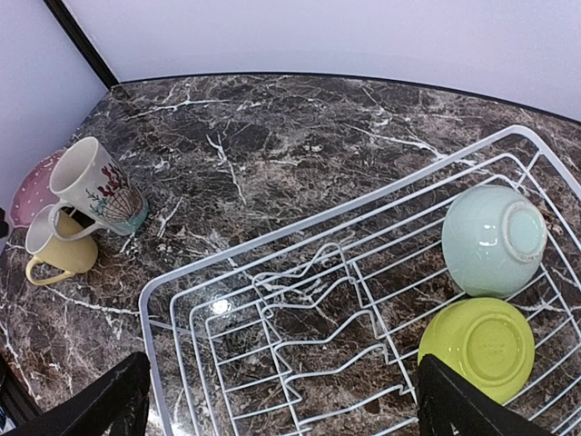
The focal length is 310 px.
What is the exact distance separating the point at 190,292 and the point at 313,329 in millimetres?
157

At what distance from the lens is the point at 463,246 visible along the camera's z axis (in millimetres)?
248

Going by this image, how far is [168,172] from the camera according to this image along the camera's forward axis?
48.2 centimetres

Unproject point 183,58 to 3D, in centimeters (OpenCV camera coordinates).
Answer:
(-22.2, -36.2, 61.8)

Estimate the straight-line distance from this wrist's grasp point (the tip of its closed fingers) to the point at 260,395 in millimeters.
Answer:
234

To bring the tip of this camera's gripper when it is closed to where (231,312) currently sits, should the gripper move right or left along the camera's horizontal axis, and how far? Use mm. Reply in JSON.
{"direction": "left", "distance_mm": 57}

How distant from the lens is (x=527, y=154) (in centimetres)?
33.8

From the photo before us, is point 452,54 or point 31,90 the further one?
point 31,90

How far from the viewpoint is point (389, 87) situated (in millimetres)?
457

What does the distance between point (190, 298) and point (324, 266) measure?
0.167 m

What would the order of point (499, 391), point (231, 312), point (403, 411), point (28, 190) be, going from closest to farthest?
point (499, 391), point (403, 411), point (231, 312), point (28, 190)

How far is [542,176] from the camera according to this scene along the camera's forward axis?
0.318 metres

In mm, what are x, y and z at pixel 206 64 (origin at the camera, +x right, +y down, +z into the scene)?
(-166, -337, 614)

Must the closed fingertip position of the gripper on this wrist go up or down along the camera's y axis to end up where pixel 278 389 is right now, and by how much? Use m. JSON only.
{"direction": "down", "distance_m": 0.122}

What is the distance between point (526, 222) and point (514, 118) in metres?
0.269

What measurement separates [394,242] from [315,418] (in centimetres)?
20.0

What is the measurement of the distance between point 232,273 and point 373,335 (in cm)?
17.2

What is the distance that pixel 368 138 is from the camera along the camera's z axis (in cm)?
41.5

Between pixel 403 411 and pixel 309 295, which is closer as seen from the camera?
pixel 403 411

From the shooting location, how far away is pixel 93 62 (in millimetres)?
679

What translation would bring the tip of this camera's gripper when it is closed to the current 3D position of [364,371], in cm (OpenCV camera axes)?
(8.1, 9.9, 18.1)

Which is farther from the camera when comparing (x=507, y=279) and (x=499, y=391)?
(x=507, y=279)

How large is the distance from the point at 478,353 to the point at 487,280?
0.238 ft

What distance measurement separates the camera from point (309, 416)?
0.265 metres

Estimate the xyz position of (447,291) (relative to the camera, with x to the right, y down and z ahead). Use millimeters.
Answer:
(174, 76, 292)

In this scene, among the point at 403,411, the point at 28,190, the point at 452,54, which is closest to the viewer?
the point at 403,411

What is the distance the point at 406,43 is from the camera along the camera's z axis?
415mm
